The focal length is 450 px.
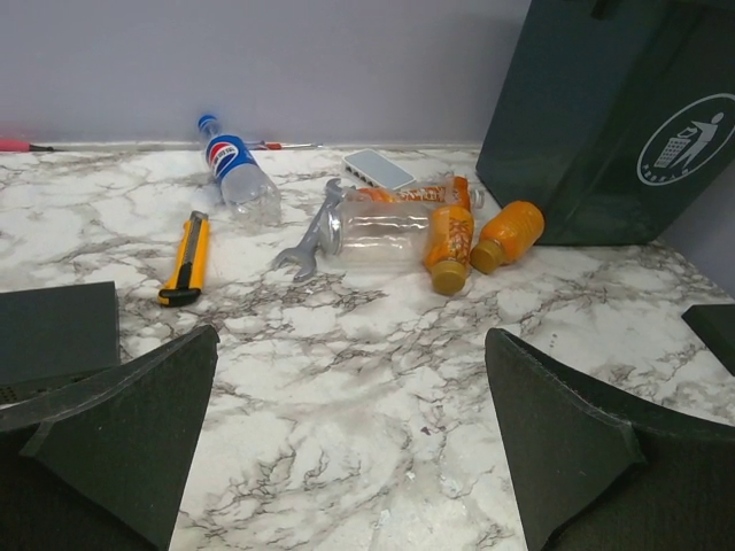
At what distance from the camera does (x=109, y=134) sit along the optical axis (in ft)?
2.067

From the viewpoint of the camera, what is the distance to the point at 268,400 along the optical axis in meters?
0.401

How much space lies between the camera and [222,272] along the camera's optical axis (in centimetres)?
49.7

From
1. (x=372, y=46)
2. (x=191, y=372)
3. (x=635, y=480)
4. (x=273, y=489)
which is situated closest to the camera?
(x=635, y=480)

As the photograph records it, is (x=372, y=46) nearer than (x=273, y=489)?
No

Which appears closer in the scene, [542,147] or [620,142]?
[620,142]

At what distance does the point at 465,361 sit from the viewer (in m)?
0.483

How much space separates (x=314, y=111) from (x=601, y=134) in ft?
1.396

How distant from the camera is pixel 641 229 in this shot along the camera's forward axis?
0.700 m

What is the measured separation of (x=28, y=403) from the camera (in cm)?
8.4

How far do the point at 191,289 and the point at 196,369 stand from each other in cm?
34.4

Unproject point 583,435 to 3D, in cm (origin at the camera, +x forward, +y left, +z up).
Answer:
(8.2, -3.9, -2.8)

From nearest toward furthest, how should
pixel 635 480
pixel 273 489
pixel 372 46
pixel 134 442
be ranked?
pixel 635 480
pixel 134 442
pixel 273 489
pixel 372 46

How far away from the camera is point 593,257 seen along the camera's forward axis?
0.684m

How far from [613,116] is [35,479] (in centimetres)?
59.3

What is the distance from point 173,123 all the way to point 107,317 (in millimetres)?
374

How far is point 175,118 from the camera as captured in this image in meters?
0.649

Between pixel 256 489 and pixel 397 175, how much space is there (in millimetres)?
491

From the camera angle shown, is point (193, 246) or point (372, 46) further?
point (372, 46)

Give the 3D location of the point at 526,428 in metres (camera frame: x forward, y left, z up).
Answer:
(0.111, -0.038, -0.037)

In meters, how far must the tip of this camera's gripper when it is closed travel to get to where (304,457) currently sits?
0.261

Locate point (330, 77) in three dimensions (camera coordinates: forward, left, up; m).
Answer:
(0.694, 0.064, 0.316)

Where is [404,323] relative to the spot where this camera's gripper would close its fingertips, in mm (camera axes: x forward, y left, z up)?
(353, -44, -28)

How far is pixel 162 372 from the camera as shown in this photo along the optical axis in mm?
110

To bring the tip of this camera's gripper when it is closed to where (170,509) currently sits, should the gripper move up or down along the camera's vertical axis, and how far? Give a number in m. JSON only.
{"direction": "down", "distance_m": 0.040}

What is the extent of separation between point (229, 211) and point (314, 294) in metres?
0.171

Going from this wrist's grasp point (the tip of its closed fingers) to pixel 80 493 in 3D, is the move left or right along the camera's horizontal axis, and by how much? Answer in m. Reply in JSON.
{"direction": "left", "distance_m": 0.045}
